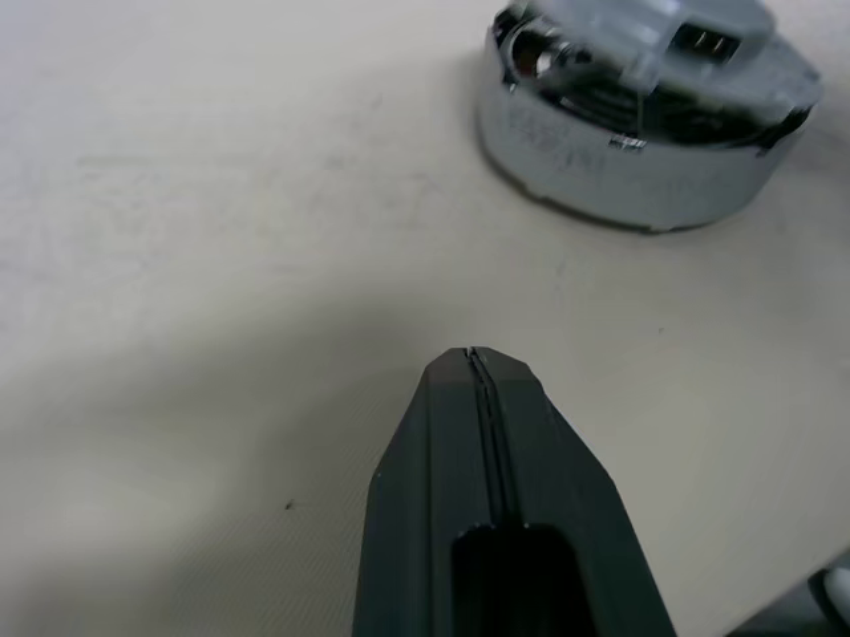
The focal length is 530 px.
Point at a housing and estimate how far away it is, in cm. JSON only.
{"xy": [638, 159], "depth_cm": 12.9}
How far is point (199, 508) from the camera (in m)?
0.089
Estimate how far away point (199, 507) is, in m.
0.089
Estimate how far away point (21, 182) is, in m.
0.139
